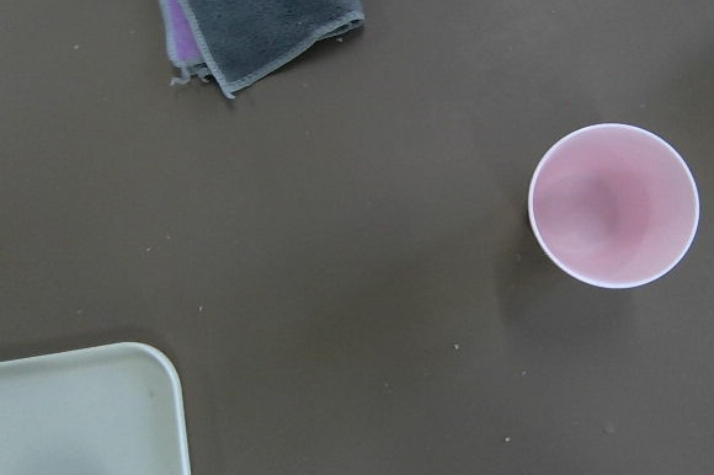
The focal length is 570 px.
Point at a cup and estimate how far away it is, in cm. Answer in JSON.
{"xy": [613, 201], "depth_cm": 34.2}
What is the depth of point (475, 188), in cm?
35.4
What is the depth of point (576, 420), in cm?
33.4
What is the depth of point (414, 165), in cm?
36.0
